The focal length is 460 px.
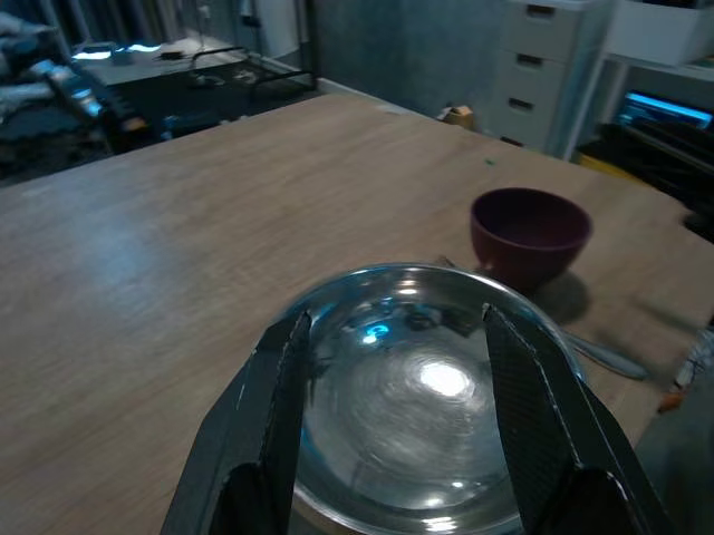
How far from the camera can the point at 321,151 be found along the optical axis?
643 millimetres

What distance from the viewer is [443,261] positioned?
1.406ft

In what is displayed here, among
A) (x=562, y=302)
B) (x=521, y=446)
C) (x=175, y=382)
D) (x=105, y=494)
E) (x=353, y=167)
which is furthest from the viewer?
(x=353, y=167)

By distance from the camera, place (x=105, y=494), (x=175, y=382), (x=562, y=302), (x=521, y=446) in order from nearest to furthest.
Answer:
(x=521, y=446) → (x=105, y=494) → (x=175, y=382) → (x=562, y=302)

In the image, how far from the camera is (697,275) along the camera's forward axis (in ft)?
1.387

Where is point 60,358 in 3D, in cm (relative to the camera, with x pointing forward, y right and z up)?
(32.8, -22.2, -7.0)

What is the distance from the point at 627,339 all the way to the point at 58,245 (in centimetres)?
52.0

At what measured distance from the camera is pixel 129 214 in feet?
1.613

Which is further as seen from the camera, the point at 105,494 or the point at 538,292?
the point at 538,292

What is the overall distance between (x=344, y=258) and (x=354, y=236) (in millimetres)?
38

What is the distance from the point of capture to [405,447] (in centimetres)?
25.5

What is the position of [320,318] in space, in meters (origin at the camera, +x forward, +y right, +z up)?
(0.289, -0.027, -0.035)

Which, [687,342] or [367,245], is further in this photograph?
[367,245]

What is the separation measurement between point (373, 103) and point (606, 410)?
0.805 meters

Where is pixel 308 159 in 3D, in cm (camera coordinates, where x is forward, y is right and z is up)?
(61.6, -7.5, 14.1)

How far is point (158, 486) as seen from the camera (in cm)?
25.3

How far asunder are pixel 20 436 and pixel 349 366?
20.9 cm

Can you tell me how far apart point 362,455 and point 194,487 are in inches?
8.09

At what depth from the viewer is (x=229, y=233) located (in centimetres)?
46.6

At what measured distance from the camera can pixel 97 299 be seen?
1.243ft

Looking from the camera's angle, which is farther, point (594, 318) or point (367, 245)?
point (367, 245)

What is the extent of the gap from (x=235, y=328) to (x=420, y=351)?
5.91 inches

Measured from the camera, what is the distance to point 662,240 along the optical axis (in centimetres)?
46.6
